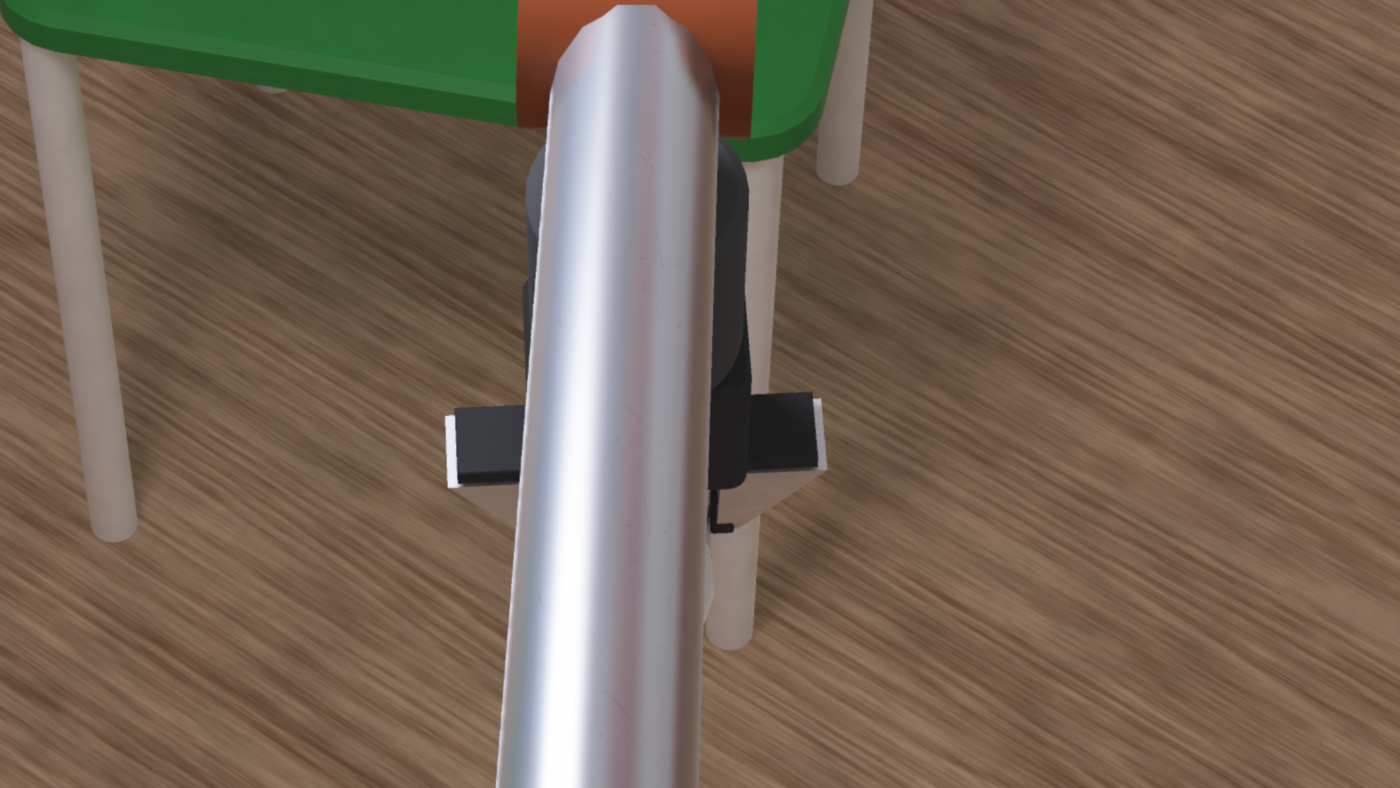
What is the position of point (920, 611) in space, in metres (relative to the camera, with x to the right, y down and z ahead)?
(0.132, 0.131, 2.442)

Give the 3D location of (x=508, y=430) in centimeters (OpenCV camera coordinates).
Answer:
(-5.4, 1.0, 115.5)

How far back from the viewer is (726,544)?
2341 mm

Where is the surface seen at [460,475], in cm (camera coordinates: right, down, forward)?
(-6.8, 2.3, 114.8)

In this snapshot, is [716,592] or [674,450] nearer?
[674,450]

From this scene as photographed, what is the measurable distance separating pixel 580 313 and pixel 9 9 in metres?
1.281

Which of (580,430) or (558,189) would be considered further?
(558,189)

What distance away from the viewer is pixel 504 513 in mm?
1175

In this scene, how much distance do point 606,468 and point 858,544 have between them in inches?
64.19

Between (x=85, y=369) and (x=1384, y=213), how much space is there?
2.851 feet

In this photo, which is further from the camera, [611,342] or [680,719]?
[611,342]

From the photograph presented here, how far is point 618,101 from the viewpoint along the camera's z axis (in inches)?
36.89

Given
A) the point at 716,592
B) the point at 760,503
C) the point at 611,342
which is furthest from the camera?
the point at 716,592

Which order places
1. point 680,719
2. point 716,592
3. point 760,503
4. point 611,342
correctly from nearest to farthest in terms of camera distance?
point 680,719 < point 611,342 < point 760,503 < point 716,592

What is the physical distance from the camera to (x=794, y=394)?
1162mm

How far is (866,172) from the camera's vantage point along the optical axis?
2.665 metres

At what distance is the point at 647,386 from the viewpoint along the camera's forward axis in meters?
0.868

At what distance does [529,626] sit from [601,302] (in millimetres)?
92

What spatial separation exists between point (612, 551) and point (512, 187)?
5.996 feet

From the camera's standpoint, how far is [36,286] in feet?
8.476

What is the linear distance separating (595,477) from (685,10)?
0.160 m

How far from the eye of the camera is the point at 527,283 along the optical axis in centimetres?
111.7

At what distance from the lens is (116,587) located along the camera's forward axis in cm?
243.7
